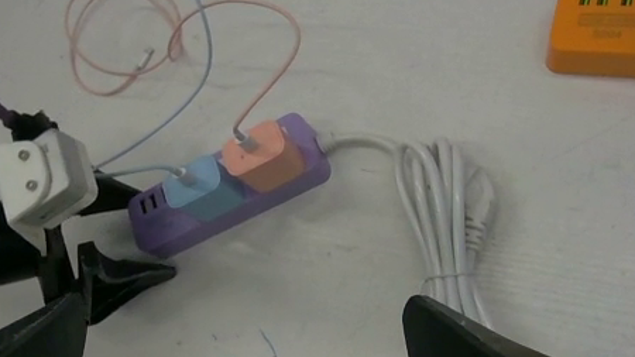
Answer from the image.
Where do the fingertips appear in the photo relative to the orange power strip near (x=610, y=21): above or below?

below

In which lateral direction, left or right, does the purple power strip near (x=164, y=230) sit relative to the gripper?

left

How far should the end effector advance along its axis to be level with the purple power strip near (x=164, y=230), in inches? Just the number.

7.8

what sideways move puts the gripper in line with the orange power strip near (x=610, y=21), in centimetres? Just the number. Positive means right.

21.2

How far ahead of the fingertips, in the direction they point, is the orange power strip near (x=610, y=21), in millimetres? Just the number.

222

